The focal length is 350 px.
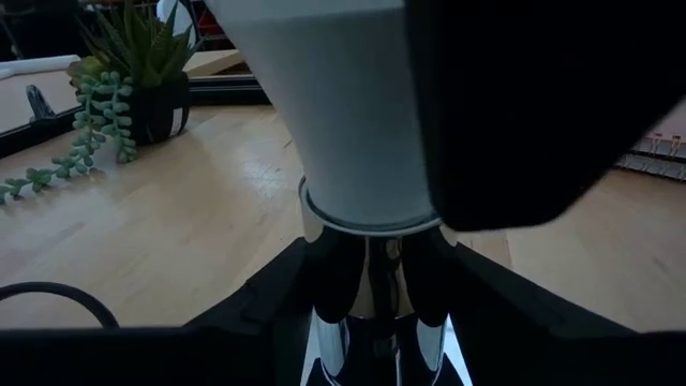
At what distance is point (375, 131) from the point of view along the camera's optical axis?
0.061 metres

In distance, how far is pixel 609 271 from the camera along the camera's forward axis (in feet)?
0.518

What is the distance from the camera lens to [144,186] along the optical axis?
26.6 centimetres

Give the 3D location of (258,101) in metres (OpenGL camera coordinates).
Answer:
(-0.107, 0.117, -0.427)

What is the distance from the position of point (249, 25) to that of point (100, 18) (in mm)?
323

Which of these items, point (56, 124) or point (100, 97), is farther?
point (56, 124)

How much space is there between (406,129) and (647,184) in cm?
23.4

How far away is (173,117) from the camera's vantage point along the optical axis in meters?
0.341

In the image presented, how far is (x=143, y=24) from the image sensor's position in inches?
11.58

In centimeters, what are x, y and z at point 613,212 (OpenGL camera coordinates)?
(15.1, -0.9, -19.3)

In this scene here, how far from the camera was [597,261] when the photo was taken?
164 millimetres

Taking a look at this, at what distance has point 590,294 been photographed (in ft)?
0.487

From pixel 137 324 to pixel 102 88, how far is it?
23.5 cm

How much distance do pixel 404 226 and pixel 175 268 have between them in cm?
15.0

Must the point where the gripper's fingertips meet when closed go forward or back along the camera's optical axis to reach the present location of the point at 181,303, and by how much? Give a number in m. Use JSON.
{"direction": "forward", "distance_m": 0.051}

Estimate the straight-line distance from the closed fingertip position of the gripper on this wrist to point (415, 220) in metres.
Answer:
0.035

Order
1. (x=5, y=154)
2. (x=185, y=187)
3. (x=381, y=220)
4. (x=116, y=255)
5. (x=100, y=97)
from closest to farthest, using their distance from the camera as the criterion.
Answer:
1. (x=381, y=220)
2. (x=116, y=255)
3. (x=185, y=187)
4. (x=100, y=97)
5. (x=5, y=154)

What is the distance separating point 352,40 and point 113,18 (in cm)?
33.1

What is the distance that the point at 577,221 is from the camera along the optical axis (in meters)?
0.190

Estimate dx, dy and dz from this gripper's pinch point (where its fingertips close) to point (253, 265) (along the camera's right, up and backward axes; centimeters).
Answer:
(-5.8, -1.6, -6.9)

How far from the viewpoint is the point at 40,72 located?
2.692 ft

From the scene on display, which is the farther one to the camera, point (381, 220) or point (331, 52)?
point (381, 220)

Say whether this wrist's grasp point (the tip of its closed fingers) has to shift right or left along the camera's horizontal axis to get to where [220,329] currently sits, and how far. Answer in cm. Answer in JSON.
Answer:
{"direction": "left", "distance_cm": 3.0}

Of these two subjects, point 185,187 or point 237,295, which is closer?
point 237,295

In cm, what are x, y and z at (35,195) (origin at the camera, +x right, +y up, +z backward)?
(-24.2, 0.1, -26.8)

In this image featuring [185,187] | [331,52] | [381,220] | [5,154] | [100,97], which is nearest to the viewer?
[331,52]

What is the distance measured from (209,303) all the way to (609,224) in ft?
0.689
